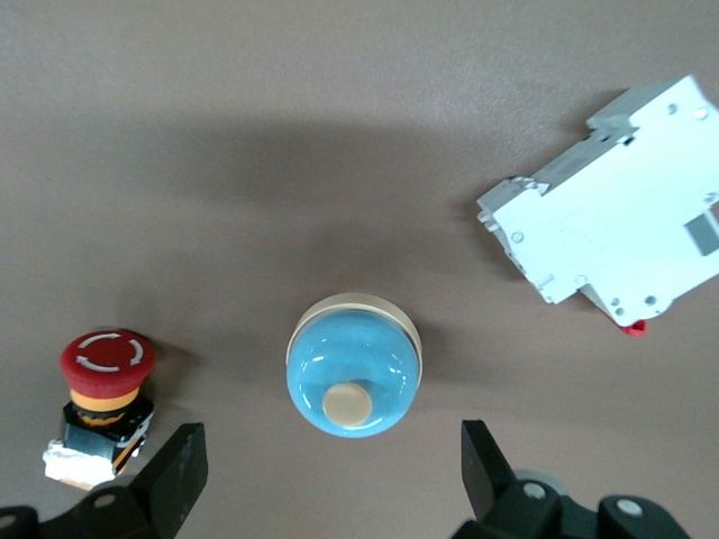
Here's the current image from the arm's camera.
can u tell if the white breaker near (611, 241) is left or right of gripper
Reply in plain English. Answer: Measured against the claw, the white breaker near (611, 241) lies right.
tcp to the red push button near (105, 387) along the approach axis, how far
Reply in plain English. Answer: Projected onto the approach axis, the distance from the fingertips to the red push button near (105, 387) comes to 1.0 inches.
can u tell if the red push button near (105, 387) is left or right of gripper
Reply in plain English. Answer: Compared with the jaws, the red push button near (105, 387) is off to the left.
